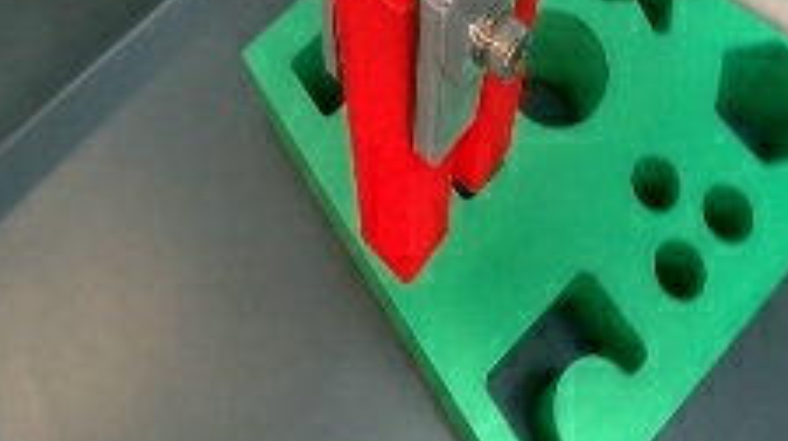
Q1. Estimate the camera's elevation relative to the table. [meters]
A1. 0.286 m

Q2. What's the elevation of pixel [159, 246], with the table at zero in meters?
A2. 0.000 m

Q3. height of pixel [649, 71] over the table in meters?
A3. 0.049 m

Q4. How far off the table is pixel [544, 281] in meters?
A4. 0.048 m

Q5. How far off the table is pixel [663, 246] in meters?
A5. 0.045 m

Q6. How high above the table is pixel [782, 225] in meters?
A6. 0.049 m

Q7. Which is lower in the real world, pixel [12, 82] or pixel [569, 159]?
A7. pixel [12, 82]

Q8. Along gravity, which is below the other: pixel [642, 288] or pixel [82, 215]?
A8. pixel [82, 215]

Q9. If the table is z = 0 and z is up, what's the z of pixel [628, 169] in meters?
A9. 0.049 m

